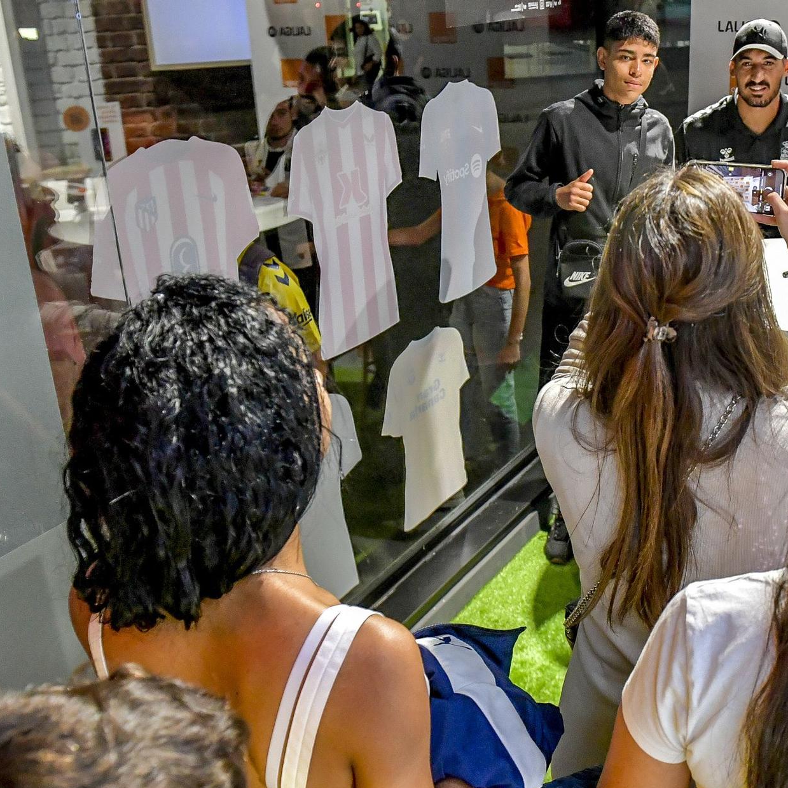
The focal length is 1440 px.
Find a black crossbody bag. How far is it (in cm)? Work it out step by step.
Location: (589, 249)
Edge pixels: (563, 296), (647, 121)
Size in pixels = √((647 - 563)² + (296 - 121)²) = 194 px
Actual size ≈ 54.7 cm
Distance from the camera = focal length × actual size / size in pixels = 1440 × 54.7 / 194 = 406.0 cm
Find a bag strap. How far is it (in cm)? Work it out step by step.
Location: (602, 582)
Edge pixels: (566, 628), (739, 397)
Size in pixels = √((739 - 566)² + (628 - 397)²) = 289 px
Actual size ≈ 50.8 cm
Distance from the camera = focal length × actual size / size in pixels = 1440 × 50.8 / 289 = 253.1 cm
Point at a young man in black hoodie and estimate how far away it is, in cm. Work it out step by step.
Location: (588, 179)
Edge pixels: (546, 553), (626, 11)
Size in pixels = √((626 - 546)² + (553 - 11)²) = 548 px
Actual size ≈ 153.4 cm
Distance from the camera = focal length × actual size / size in pixels = 1440 × 153.4 / 548 = 403.1 cm
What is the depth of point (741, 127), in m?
4.397
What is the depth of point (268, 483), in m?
2.053
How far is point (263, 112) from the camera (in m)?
2.919
